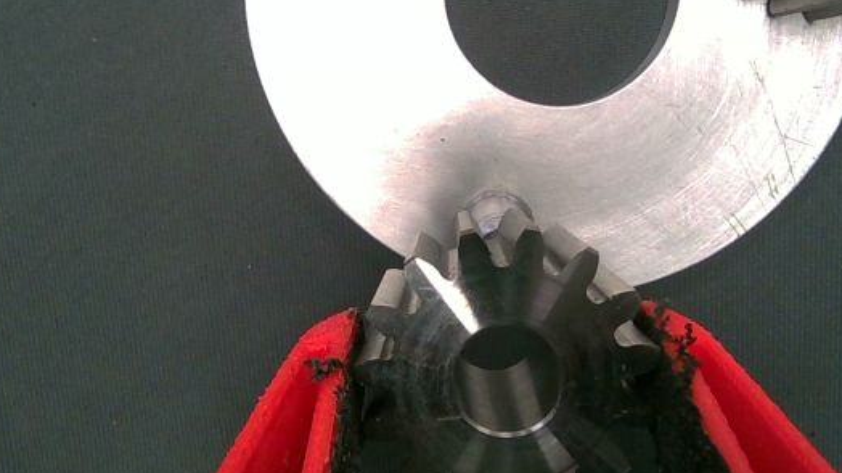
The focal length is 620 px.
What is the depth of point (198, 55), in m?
0.15
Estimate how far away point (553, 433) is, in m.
0.08
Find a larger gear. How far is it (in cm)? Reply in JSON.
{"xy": [460, 330], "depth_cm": 8.1}
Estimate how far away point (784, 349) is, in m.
0.15
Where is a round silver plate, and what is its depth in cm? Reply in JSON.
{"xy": [662, 169], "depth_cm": 14.1}
